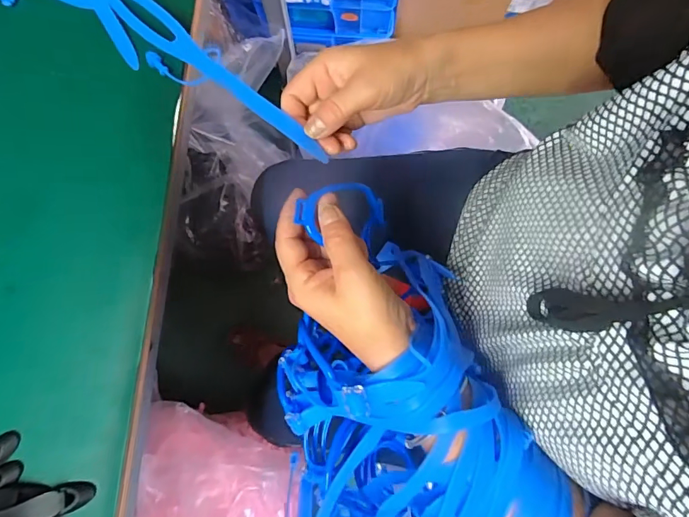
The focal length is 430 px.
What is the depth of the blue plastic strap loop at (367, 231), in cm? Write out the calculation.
Edges: (294, 222), (385, 222)
True span ≈ 6.9 cm
Span in pixels = 385 - 294 = 91 px
Distance from the camera = focal length * true span / span in pixels = 430 * 6.9 / 91 = 32.6 cm
